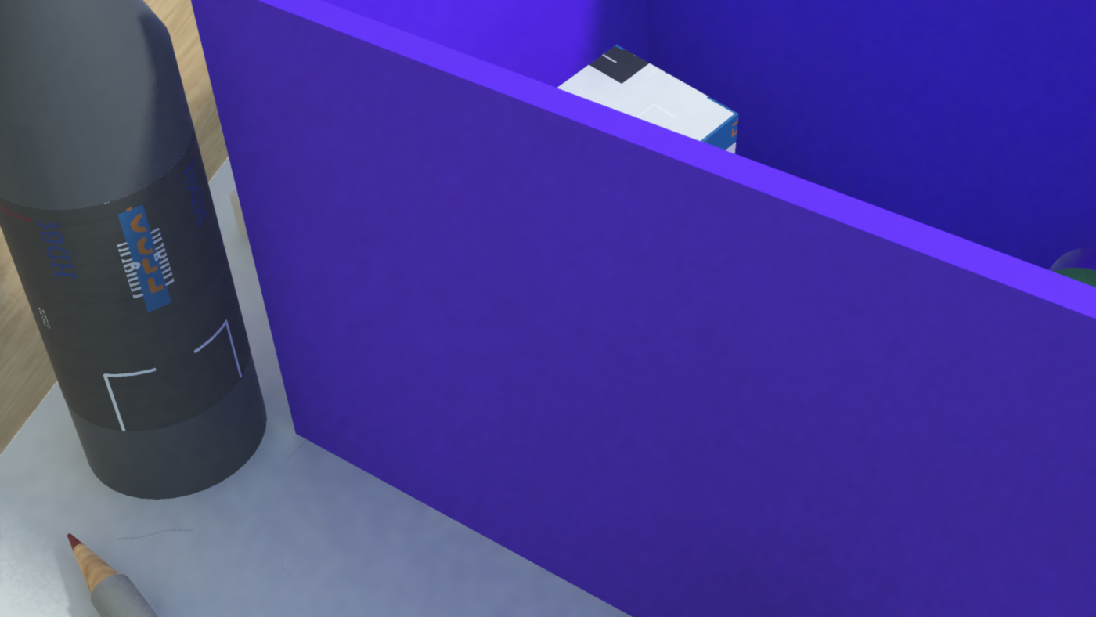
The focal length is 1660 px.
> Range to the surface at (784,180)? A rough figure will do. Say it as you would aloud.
four hundred forty-five millimetres
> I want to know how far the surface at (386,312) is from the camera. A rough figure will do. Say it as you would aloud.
five hundred ninety-four millimetres
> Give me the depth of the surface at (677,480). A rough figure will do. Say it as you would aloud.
five hundred forty-four millimetres
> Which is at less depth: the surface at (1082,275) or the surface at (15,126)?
the surface at (15,126)
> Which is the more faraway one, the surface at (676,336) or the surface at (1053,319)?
the surface at (676,336)
